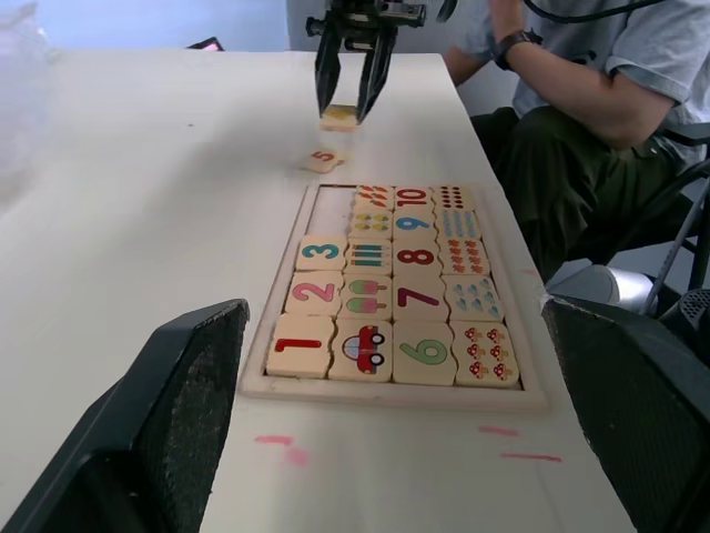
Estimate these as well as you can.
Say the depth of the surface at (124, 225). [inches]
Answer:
11.5 in
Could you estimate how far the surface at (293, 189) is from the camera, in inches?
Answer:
13.4 in
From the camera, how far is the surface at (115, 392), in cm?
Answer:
6.2 cm
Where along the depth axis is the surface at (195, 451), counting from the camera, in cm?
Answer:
7.0 cm
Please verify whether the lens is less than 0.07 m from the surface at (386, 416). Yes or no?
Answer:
No
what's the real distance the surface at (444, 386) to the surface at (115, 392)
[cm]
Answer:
14.9 cm
